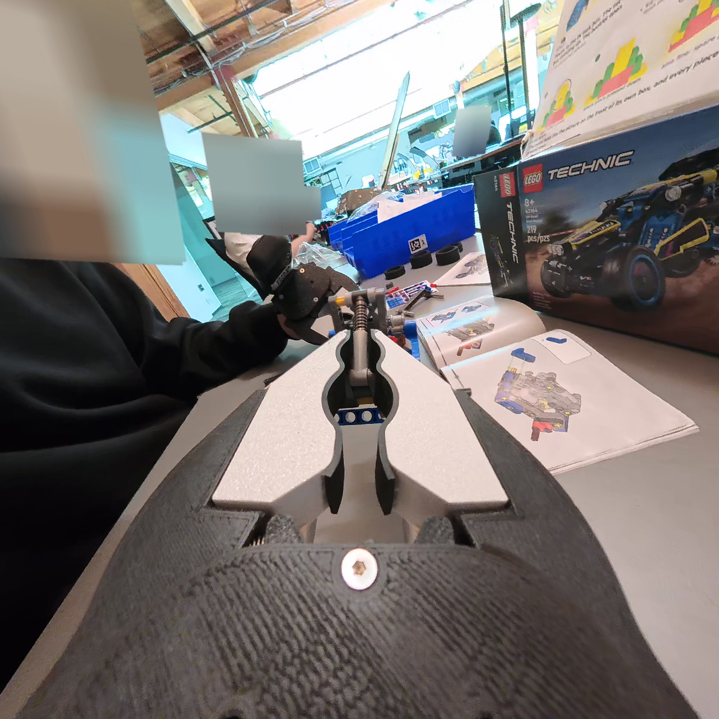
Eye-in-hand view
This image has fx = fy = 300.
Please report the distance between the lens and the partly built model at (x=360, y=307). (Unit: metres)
Depth: 0.148 m.
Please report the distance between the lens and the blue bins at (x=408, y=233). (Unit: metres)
Depth: 0.647 m.
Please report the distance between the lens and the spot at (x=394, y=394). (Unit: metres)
Depth: 0.093 m.
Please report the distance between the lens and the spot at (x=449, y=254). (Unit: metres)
Depth: 0.556 m.
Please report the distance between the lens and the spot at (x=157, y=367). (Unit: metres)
Depth: 0.431 m.
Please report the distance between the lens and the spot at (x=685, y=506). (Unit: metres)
Depth: 0.136 m.
